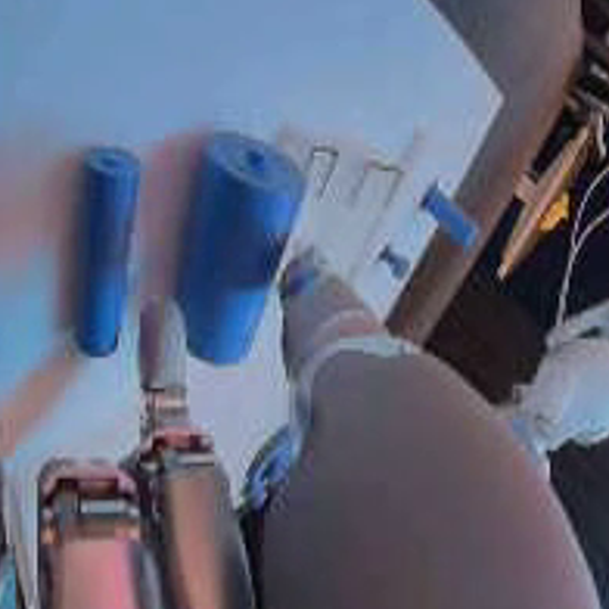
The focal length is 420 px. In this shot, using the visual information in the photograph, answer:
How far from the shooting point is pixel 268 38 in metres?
0.13

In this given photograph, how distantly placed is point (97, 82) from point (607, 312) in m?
0.52

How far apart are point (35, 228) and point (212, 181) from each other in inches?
2.02

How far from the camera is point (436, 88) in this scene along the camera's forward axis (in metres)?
0.24

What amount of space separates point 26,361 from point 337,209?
13.8cm

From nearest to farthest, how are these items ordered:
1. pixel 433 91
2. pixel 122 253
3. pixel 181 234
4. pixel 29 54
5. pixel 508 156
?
1. pixel 29 54
2. pixel 122 253
3. pixel 181 234
4. pixel 433 91
5. pixel 508 156

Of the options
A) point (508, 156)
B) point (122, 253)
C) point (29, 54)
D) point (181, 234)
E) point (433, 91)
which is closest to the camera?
point (29, 54)

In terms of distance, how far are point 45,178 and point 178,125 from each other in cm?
4.2

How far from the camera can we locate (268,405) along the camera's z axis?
12.16 inches

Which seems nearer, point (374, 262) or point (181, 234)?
point (181, 234)

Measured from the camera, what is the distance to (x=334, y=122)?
0.18 meters

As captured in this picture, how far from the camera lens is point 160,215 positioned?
0.13 metres

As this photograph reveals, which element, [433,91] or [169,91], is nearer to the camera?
[169,91]

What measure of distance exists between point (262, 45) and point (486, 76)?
0.761ft

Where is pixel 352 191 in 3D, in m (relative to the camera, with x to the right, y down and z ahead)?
(0.022, -0.042, 0.194)

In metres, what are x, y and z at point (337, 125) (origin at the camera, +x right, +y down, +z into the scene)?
(0.015, -0.064, 0.184)

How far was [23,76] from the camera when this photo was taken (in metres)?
0.08

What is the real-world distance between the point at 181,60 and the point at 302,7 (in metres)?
0.05

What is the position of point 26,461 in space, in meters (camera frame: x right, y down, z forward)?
(-0.106, 0.044, 0.131)

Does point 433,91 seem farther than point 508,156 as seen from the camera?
No

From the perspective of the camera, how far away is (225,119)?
0.441 feet

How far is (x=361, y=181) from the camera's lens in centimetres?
19.3

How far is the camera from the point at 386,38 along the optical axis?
0.18 m
